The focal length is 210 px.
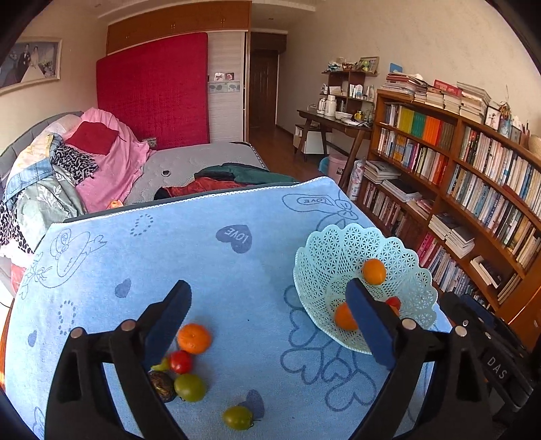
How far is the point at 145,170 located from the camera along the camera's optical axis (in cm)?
149.2

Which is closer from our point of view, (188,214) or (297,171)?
(188,214)

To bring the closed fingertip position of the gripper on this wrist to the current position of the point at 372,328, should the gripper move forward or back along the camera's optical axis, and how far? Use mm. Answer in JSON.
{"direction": "back", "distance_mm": 54}

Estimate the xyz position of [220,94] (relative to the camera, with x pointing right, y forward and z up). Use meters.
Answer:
(-0.721, 2.677, 1.976)

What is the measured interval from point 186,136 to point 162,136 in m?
0.348

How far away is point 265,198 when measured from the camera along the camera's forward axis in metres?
0.471

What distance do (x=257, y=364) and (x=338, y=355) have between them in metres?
0.097

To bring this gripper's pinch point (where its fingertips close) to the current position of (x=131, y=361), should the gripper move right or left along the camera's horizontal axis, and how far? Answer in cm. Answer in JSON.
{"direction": "left", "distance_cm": 4.5}

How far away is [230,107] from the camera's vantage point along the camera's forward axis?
2.837 metres

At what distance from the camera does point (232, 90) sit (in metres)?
2.725

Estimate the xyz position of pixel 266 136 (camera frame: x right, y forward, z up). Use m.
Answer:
(-0.026, 3.932, 1.754)

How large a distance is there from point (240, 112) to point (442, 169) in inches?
113.94

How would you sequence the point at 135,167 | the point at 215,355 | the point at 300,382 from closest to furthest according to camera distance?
the point at 300,382 < the point at 215,355 < the point at 135,167

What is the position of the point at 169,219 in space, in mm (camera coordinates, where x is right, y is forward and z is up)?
(-206, 402, 9)

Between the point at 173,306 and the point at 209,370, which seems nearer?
the point at 173,306

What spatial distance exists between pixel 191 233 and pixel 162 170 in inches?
54.64

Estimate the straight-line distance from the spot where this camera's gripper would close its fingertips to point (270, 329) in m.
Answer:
0.144

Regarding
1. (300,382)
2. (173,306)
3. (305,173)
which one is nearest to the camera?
(173,306)

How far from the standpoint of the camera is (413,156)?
3.954 feet

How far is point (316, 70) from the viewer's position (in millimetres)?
2597

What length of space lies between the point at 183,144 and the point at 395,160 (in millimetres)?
2625

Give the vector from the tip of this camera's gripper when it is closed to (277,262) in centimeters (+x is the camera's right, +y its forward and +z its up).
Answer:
(1.5, 19.1, -2.6)

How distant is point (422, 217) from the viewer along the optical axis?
1153 millimetres

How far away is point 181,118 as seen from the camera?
96.31 inches

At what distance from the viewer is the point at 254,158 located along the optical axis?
67.06 inches

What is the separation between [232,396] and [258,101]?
551.1 centimetres

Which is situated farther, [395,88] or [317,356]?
[395,88]
